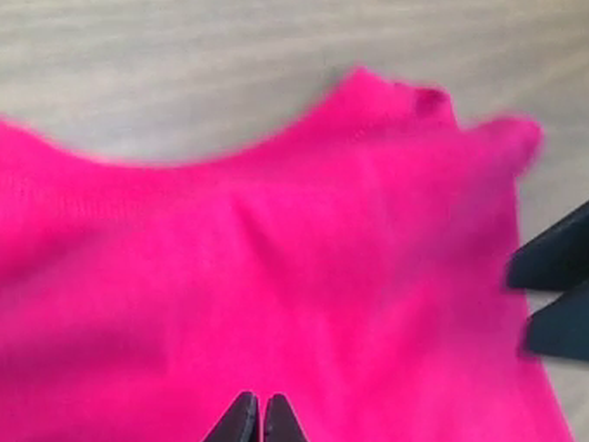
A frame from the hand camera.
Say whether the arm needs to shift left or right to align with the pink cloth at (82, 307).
left
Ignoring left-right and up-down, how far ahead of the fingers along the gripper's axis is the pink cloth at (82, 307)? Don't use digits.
five centimetres
